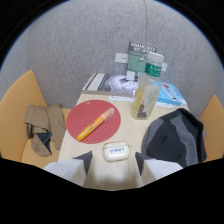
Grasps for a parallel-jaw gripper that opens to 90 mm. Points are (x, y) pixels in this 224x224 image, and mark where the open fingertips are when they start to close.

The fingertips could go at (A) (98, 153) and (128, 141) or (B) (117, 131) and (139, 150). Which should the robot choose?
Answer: A

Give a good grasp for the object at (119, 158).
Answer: [[114, 139], [118, 165]]

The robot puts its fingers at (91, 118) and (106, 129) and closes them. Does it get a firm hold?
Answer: Yes

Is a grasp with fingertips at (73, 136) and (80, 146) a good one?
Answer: No

